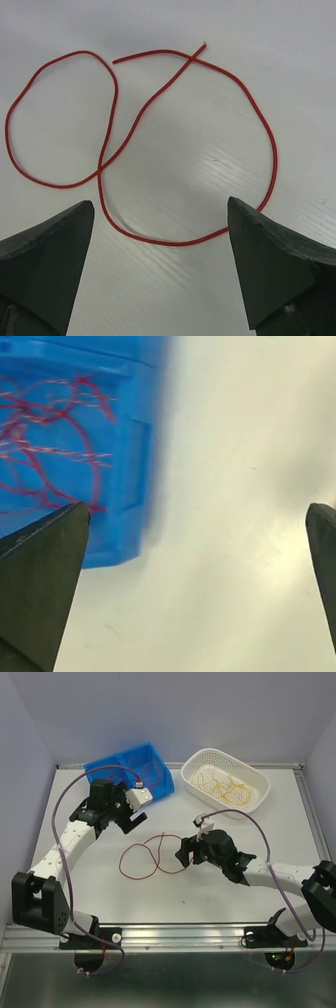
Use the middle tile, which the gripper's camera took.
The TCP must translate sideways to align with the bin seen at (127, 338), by 5 centimetres left.
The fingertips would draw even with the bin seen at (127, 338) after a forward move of 17 centimetres.
